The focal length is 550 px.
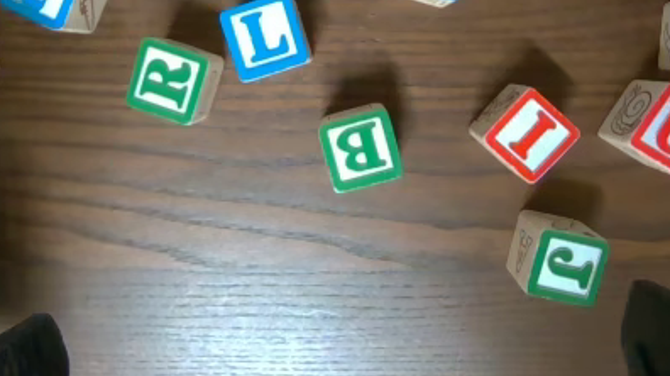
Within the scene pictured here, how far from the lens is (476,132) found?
23.9 centimetres

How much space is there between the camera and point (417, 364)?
28.5 cm

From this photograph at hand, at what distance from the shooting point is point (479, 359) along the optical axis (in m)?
0.283

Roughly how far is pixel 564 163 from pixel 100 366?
253mm

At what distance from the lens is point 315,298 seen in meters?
0.278

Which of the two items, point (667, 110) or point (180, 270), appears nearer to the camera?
point (667, 110)

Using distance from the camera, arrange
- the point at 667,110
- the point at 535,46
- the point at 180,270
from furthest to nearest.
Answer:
1. the point at 180,270
2. the point at 535,46
3. the point at 667,110

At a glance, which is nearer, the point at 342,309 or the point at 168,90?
the point at 168,90

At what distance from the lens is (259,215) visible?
10.56 inches

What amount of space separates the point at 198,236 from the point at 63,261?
0.071 m

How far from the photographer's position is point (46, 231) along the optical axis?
0.894 feet

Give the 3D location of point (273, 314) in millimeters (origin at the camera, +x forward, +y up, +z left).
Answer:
(280, -62, 31)

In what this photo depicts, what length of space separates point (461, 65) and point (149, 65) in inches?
5.41

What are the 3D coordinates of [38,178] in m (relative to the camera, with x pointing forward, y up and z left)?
(0.266, 0.005, 0.146)

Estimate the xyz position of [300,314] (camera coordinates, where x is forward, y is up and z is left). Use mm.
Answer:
(280, -62, 17)

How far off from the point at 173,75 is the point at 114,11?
0.182ft

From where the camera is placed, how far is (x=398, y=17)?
24.5cm

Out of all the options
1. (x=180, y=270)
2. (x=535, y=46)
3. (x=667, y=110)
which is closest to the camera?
(x=667, y=110)

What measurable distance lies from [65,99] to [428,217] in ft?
0.601

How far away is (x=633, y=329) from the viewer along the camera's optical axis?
0.094 metres

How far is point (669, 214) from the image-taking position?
264mm

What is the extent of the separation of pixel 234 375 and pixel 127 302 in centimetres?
6.6

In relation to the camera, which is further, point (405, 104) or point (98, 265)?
point (98, 265)
